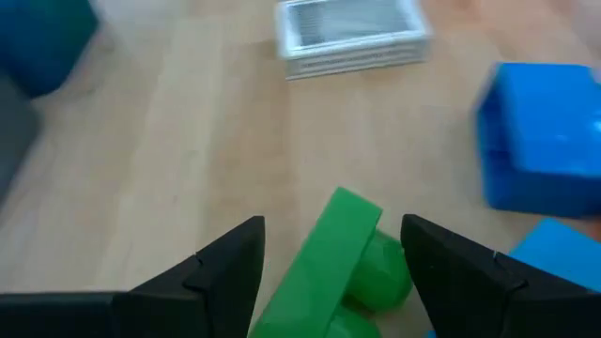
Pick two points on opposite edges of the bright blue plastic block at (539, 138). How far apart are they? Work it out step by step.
Actual size ≈ 6.7 cm
Edge pixels: (539, 64), (539, 212)
Apparent size = 212 - 64 = 148 px
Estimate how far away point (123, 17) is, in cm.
26.5
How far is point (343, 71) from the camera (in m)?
0.194
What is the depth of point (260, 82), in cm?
19.8
